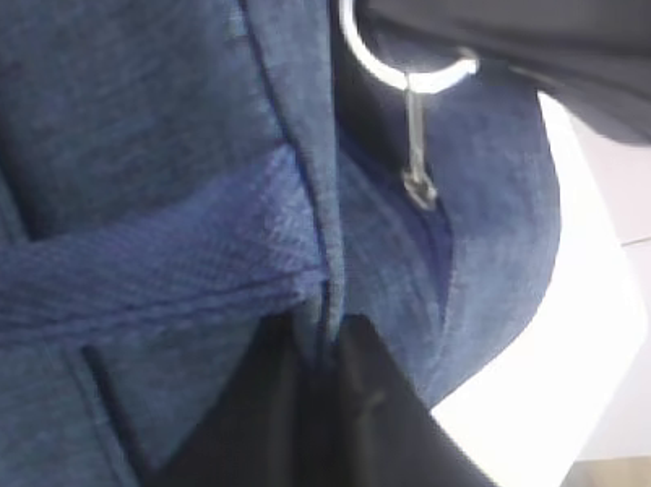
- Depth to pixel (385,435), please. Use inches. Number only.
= 3.4
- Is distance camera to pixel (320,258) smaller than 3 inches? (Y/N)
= N
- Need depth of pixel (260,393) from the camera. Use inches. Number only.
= 3.7
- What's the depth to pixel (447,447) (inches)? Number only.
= 3.3
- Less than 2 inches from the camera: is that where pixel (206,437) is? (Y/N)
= N
